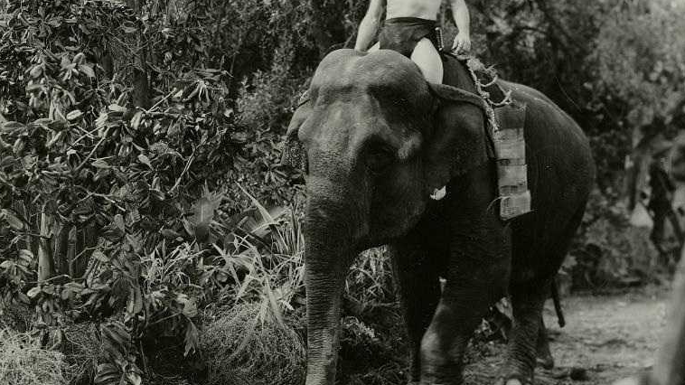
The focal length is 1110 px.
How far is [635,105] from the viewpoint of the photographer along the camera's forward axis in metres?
16.1

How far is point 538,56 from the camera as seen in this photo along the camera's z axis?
15.2 meters

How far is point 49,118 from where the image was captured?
629cm

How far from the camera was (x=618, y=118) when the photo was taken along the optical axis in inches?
645

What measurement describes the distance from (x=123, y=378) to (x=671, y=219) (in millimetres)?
11804

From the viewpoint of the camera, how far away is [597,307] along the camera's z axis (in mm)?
13980

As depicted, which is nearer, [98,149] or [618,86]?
[98,149]

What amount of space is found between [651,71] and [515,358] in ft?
33.4

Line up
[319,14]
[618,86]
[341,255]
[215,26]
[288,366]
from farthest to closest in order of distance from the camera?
[618,86], [319,14], [215,26], [288,366], [341,255]

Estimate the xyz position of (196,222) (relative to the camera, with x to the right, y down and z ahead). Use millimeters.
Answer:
(-989, 204, 7641)

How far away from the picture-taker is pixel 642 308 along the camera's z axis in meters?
13.8

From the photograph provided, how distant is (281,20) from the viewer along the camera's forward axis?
12271 mm

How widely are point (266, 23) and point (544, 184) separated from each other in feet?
17.5

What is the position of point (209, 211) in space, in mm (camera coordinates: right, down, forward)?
(-916, 126, 7747)

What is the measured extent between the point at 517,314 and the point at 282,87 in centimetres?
482

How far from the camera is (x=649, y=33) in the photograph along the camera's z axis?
54.0ft

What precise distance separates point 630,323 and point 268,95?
4.71m

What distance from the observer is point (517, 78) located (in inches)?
585

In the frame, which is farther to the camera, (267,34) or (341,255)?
(267,34)

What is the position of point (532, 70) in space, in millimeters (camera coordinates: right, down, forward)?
(2606, -1665, 15043)

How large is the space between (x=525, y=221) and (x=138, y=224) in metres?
2.83

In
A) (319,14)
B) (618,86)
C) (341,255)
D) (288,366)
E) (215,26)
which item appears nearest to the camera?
(341,255)

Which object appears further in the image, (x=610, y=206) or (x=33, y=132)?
(x=610, y=206)
